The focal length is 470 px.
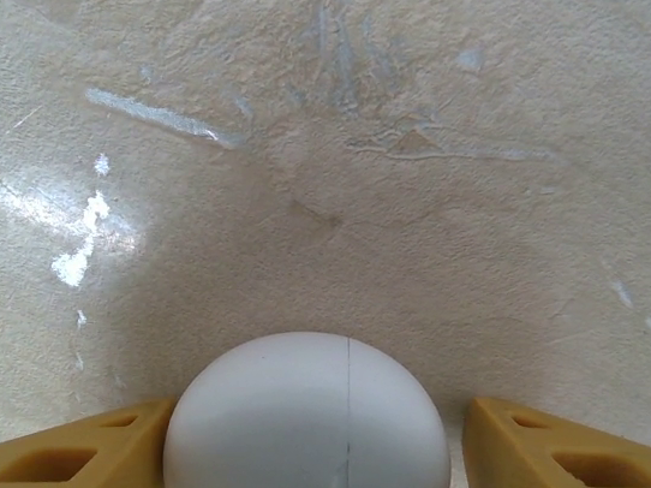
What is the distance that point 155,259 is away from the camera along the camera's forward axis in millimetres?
81

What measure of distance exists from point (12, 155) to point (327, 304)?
0.058 meters

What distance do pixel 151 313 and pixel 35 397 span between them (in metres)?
0.033

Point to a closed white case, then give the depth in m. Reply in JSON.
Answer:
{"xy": [305, 439], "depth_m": 0.072}

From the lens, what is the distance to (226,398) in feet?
0.243

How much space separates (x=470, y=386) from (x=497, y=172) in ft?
0.134

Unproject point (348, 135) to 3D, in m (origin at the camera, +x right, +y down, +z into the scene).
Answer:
(0.004, -0.017, 0.073)

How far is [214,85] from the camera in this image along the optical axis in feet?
0.234

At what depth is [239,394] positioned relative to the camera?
0.242ft

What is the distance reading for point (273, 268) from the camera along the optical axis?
0.267 ft

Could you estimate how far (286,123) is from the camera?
0.073 m

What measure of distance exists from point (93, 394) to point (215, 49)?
0.227 ft

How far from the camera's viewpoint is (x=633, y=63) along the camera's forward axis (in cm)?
6.9

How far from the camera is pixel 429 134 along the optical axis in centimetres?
7.3

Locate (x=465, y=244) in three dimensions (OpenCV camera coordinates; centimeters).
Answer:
(2.4, 0.0, 7.9)
